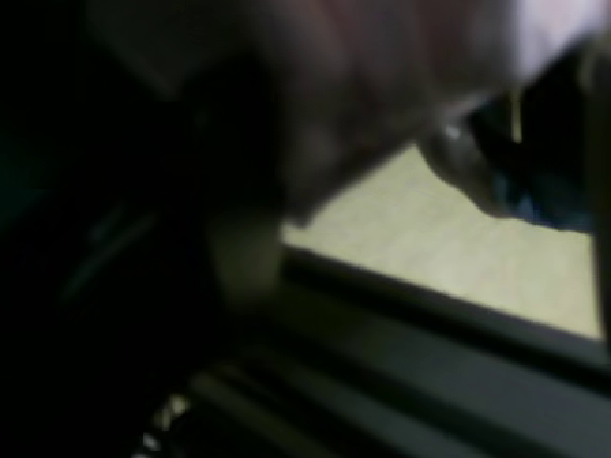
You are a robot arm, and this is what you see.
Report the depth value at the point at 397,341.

23.3 cm

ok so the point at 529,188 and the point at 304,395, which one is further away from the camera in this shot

The point at 529,188

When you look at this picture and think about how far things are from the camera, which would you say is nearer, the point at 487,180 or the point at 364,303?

The point at 364,303

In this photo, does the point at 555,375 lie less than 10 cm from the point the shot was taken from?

No

